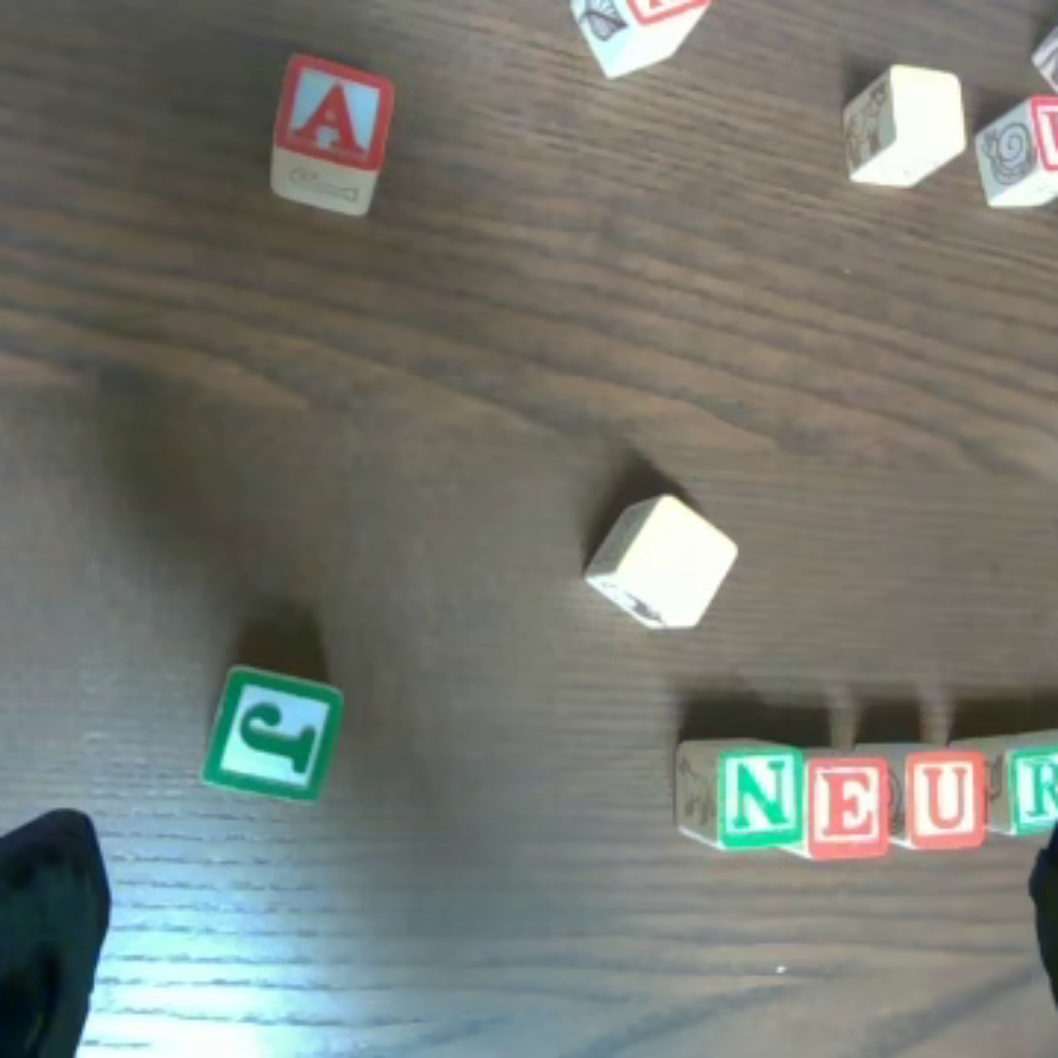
Coming at the green cube at <277, 718> from the same side as the pale-sided cube at <903, 119>: is that the left or right in the camera image? Right
To crop the green cube at <277, 718> out of the photo while keeping the pale-sided cube at <903, 119>, which edge should you trim from: top or bottom? Bottom
To carry something from the green cube at <277, 718> over to the pale-sided cube at <903, 119>, which direction in the camera image does the arm travel, left or right? Right
Measuring in pixels up from the bottom edge of the photo, is the green cube at <277, 718> at a lesser height than the pale-sided cube at <903, 119>? Yes
